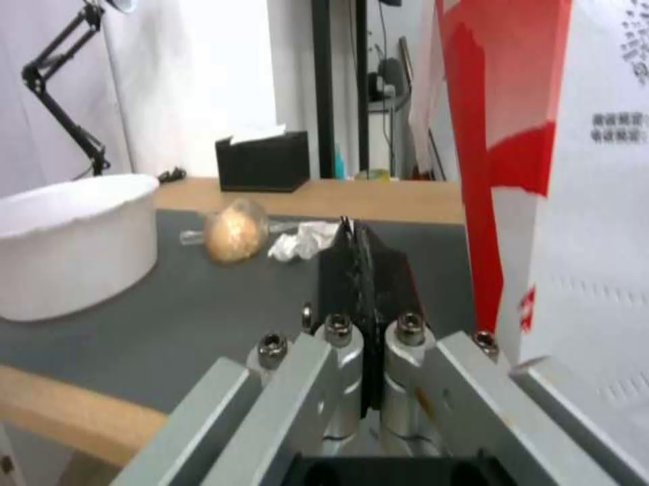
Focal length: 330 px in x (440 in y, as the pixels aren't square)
Of point (192, 137) and point (460, 390), the more remote from the camera is point (192, 137).
The distance between the camera and point (438, 395) comes out to 0.080 m.
The scene depth at point (69, 189) is 0.523 m.
The estimated distance from point (255, 264) to point (192, 137) is 0.692 m.
Between point (74, 119) and point (255, 264), the one lying at greater depth is point (74, 119).
